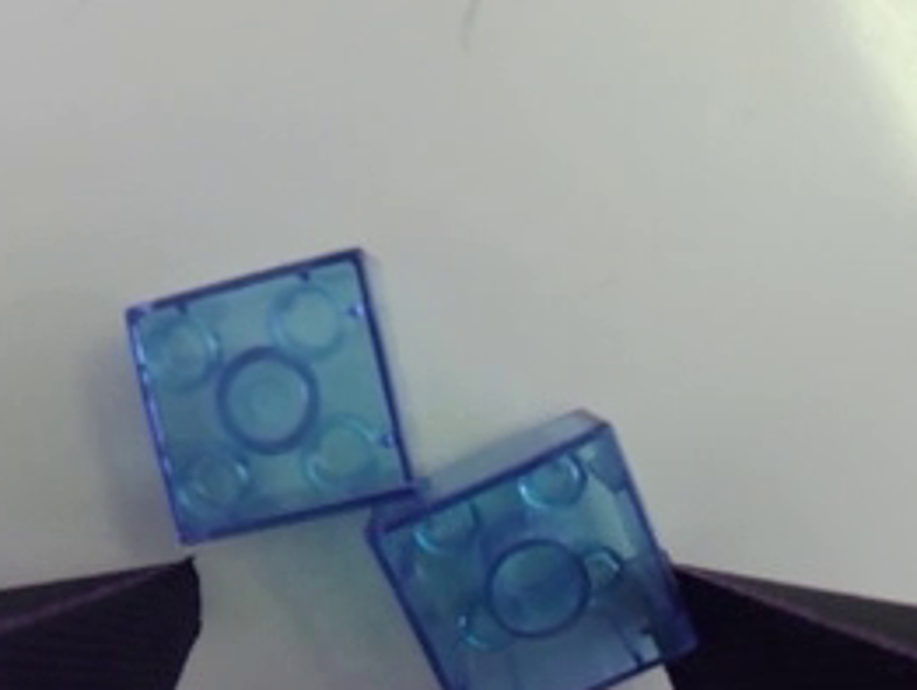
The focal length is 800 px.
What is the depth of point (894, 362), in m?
0.110
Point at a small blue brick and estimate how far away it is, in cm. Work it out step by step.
Location: (519, 555)
Edges: (409, 626), (644, 525)
Span in the image = √((644 - 409)² + (626 - 525)²) = 256 px
True span ≈ 3.2 cm
Distance = focal length × true span / span in the image = 800 × 3.2 / 256 = 10.0 cm
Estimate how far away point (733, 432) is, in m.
0.111
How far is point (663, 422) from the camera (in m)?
0.111
